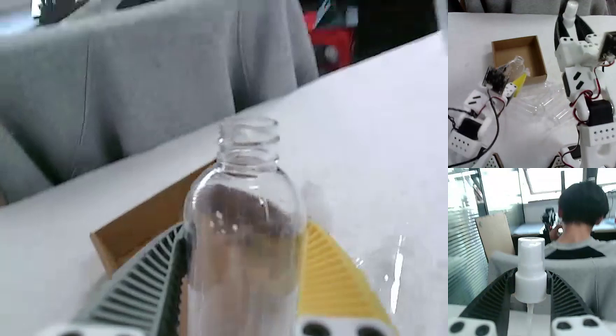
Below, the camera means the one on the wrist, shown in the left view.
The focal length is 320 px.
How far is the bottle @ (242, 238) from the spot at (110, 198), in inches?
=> 13.3 in.
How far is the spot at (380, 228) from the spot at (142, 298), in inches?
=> 11.5 in.
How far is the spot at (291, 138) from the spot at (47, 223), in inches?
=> 13.2 in.
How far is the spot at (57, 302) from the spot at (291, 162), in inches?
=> 11.8 in.
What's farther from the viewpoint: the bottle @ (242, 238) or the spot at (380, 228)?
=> The spot at (380, 228).
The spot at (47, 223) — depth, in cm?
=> 38.8 cm.
